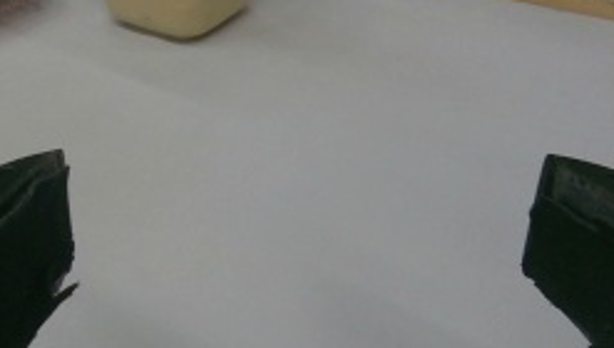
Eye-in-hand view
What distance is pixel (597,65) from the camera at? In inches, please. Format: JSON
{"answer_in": 13.3}

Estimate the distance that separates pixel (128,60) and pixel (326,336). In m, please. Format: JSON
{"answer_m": 0.213}

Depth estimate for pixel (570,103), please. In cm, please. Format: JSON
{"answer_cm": 30.4}

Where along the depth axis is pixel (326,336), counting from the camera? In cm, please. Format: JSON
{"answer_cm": 18.4}

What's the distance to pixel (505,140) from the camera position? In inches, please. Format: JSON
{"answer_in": 10.8}

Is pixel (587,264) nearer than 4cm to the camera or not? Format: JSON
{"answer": false}

